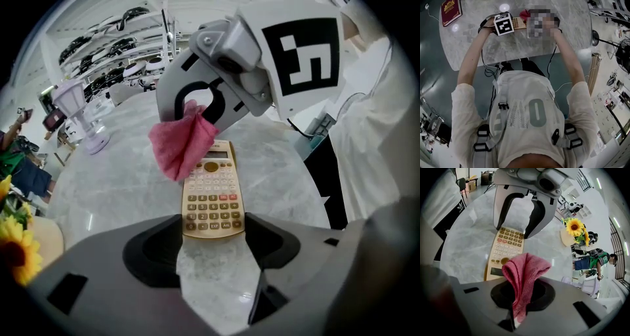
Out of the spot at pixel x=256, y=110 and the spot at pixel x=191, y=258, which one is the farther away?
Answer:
the spot at pixel x=256, y=110
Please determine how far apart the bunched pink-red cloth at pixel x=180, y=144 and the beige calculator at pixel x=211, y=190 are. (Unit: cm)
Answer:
6.9 centimetres
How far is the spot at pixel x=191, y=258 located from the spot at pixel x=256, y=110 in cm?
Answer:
20.2 centimetres
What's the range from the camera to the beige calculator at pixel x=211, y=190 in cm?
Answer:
12.4 centimetres
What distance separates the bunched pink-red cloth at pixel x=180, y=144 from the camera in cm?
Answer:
11.7 centimetres
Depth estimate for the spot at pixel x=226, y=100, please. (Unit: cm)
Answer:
10.8 centimetres
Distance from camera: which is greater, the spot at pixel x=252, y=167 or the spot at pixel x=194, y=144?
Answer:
the spot at pixel x=252, y=167
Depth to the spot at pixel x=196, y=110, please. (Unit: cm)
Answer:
13.0 centimetres
